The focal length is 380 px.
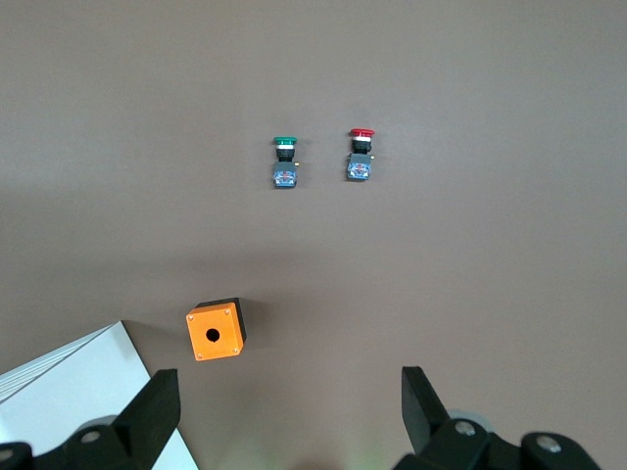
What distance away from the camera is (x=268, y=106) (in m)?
0.610

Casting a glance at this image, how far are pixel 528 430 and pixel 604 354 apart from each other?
0.624 ft

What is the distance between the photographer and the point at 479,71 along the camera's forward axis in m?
0.598

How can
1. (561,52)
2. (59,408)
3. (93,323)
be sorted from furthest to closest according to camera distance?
(93,323), (561,52), (59,408)

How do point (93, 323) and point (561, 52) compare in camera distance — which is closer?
point (561, 52)

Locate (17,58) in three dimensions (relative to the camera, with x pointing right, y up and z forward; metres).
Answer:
(-0.480, 0.287, 0.605)

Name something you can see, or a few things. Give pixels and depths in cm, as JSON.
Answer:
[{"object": "red button", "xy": [359, 155], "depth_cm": 59.4}, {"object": "orange box", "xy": [216, 331], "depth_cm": 60.7}]

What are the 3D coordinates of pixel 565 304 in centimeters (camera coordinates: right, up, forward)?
(43.1, -11.7, 64.8)

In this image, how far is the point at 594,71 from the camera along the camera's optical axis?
59.4 centimetres

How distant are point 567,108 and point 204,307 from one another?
674 mm

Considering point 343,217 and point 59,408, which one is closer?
point 59,408

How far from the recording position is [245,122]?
2.016 feet

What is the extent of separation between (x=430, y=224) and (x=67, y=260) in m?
0.625

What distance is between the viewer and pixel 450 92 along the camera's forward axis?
603mm

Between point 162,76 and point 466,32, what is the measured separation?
48.9cm

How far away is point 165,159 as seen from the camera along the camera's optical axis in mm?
624

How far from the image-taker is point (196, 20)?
0.593 m

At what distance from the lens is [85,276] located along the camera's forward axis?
653 millimetres
